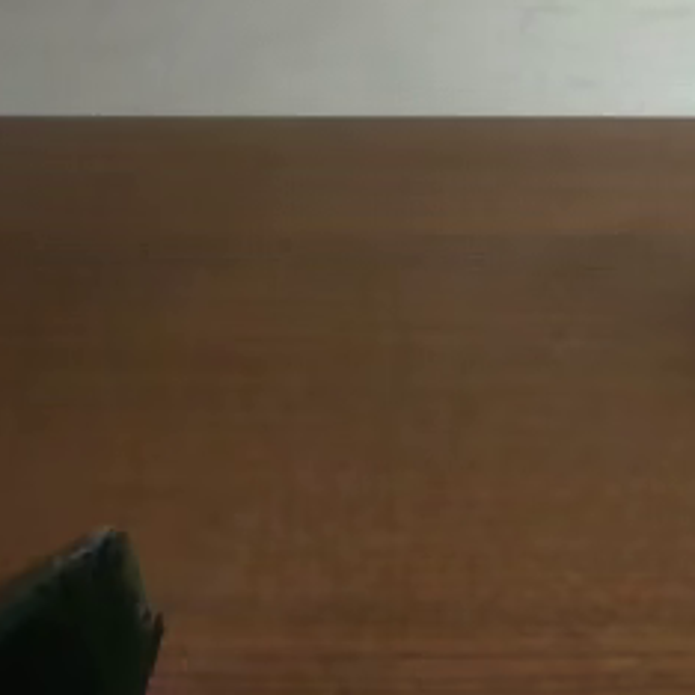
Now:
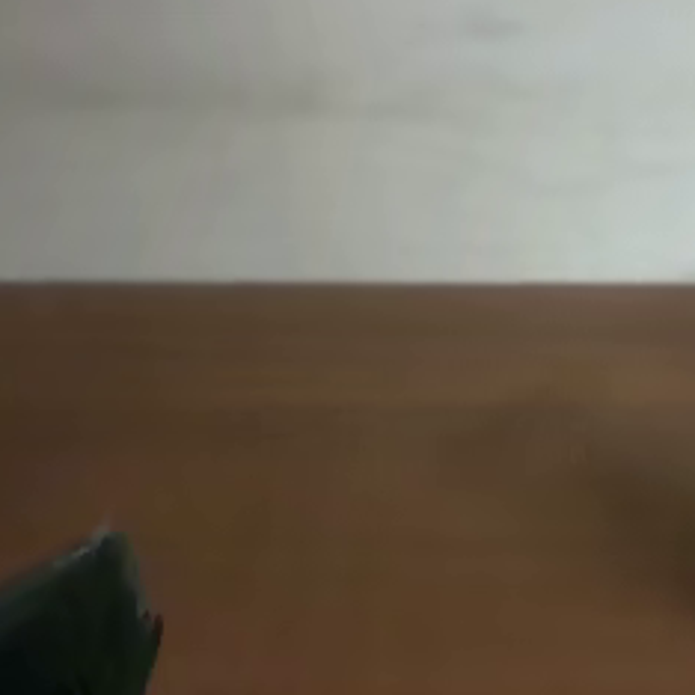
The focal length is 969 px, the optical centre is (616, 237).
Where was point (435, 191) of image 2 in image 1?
[527, 19]
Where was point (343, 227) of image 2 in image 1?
[434, 58]
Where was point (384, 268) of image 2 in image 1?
[477, 102]
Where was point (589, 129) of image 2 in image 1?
out of view
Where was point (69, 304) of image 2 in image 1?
[170, 138]
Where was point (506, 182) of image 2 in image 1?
[601, 9]
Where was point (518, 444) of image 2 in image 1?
[617, 270]
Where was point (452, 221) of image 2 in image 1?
[546, 51]
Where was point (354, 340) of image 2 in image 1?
[449, 171]
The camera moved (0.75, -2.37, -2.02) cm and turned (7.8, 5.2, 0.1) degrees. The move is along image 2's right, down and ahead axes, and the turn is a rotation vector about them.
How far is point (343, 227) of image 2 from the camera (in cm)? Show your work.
In image 1: (434, 58)
Lens distortion: small
Without the rotation = (434, 58) rotated by (-7.8, -5.2, -0.1) degrees = (344, 190)
Parallax in y = 190 - 227 = -37 px
Pixels from centre = 190 - 237 = -47 px
Depth = (focal length · move down - pixels from centre · move ahead) / parallax = (969 · (-2.37) - (-47) · (-2.02)) / (-37) = (-2296.53 - 94.94) / (-37) = -2391.47 / (-37) = 64.6 cm
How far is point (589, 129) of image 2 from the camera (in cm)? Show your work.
In image 1: out of view, so can't triangulate
Depth ≈ 61.8 cm
